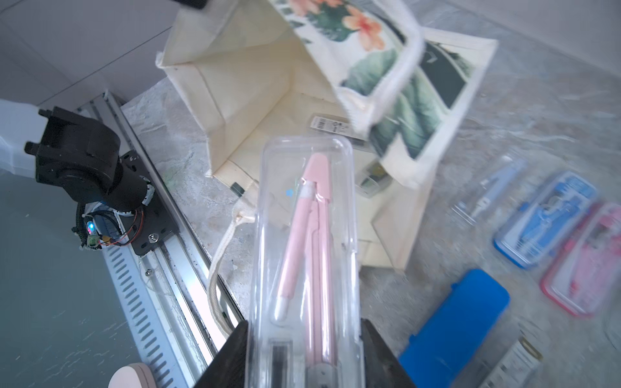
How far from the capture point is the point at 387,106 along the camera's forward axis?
14.6 cm

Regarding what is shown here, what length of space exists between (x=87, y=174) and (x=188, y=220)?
5.35 inches

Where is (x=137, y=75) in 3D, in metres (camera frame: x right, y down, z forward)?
(-0.404, -0.293, 0.534)

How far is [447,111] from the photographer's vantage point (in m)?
0.18

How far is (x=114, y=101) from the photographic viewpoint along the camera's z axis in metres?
0.50

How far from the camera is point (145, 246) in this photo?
352 mm

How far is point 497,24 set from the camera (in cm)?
45.6

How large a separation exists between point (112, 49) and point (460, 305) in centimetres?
78.0

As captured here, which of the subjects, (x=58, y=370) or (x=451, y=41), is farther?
(x=58, y=370)

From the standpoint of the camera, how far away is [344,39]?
0.497 feet

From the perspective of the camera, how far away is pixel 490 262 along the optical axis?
0.29m

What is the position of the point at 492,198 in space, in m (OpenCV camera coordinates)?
(0.281, -0.007, 0.320)

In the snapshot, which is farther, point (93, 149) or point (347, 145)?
point (93, 149)

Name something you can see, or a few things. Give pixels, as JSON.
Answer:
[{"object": "pink compass", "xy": [306, 231]}]

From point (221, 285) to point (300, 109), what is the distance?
1.034 ft

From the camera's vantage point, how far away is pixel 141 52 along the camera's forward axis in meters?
0.51

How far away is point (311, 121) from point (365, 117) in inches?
10.82
